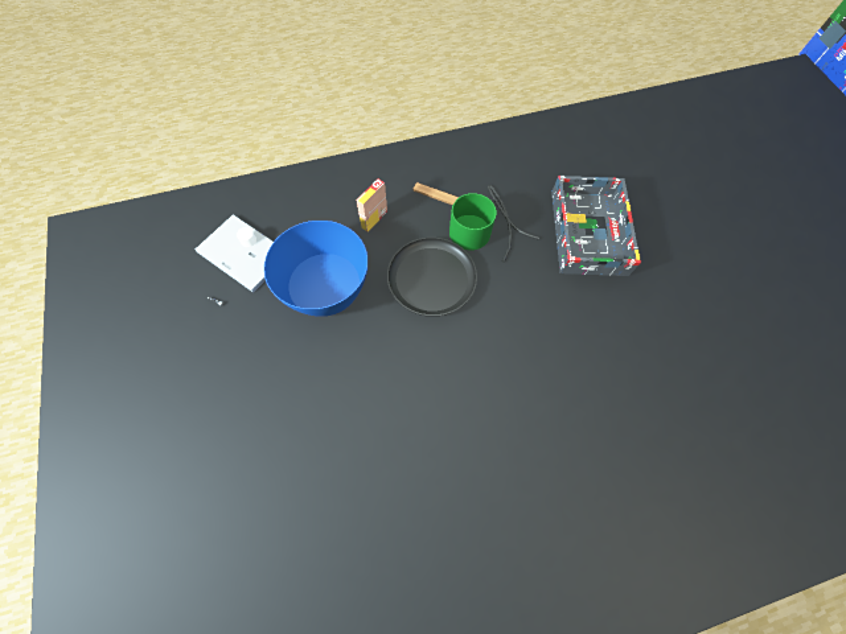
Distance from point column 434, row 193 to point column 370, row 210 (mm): 135 mm
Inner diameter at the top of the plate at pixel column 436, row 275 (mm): 142 mm
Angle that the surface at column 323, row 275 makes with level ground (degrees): 0°
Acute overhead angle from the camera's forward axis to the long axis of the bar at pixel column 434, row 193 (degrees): 68°
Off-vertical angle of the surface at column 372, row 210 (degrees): 0°
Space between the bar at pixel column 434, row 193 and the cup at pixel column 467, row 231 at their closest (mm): 24 mm
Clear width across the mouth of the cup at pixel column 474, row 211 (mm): 69 mm
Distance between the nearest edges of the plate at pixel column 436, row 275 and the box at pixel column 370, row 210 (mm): 72 mm
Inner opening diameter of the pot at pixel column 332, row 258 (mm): 152 mm
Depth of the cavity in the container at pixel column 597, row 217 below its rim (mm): 38 mm
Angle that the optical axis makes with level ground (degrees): 66°
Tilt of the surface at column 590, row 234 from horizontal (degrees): 0°
